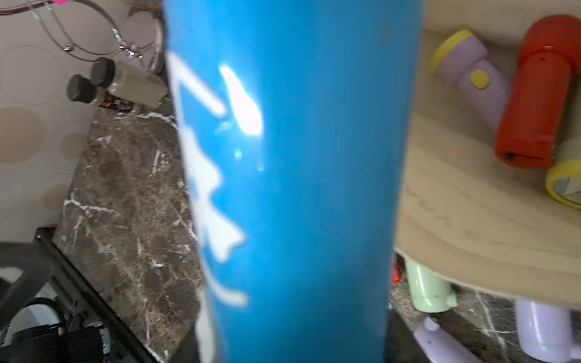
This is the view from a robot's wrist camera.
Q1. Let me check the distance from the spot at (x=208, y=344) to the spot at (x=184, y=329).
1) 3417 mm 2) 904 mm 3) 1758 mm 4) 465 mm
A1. 4

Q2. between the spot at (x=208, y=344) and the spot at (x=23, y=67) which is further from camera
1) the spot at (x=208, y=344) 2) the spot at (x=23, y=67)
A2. 2

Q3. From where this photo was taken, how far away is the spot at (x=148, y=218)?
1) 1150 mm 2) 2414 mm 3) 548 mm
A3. 3

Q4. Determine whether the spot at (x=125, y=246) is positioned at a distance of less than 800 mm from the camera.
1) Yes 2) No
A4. 1

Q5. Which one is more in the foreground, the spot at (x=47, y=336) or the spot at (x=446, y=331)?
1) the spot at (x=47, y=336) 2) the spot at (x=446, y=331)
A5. 2

